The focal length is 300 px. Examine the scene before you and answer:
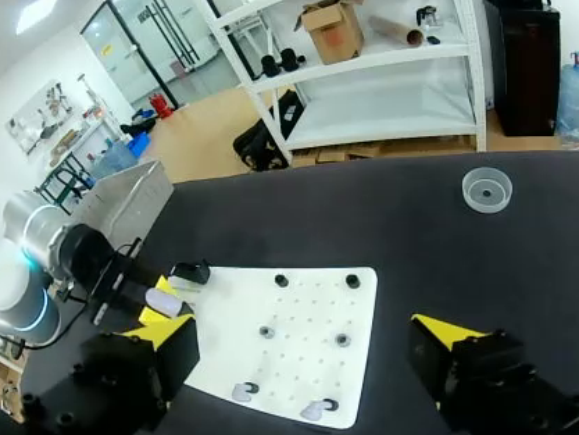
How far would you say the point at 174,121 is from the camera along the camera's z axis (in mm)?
3679

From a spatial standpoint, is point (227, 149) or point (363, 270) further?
point (227, 149)

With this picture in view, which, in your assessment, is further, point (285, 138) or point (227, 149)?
point (227, 149)

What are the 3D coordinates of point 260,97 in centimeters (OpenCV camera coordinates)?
(-16.7, -65.3, 151.4)

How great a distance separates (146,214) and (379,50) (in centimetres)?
114.3

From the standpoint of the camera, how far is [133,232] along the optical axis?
1.685 feet

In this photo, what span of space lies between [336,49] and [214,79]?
3.022m

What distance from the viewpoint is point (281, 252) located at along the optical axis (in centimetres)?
36.1

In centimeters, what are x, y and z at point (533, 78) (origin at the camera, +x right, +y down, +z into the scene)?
(113.3, -66.7, 90.3)

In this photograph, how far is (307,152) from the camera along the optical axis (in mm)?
1781

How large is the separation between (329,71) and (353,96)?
62.9cm

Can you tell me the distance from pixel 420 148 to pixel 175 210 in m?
1.343

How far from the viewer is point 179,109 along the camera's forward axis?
404.0cm

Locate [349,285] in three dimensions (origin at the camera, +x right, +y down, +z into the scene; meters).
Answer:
(0.058, 0.067, 0.278)

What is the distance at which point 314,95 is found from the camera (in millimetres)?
1947

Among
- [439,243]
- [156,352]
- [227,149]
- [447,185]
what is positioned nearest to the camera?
[156,352]

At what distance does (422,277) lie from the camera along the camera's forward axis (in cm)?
26.1

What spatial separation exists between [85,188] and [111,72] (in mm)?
2435

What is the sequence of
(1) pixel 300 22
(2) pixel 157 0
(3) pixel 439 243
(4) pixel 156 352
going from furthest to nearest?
(2) pixel 157 0
(1) pixel 300 22
(3) pixel 439 243
(4) pixel 156 352

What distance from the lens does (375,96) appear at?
1.682 metres

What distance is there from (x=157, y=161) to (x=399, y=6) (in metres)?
1.469

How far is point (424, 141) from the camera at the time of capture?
1.475 metres
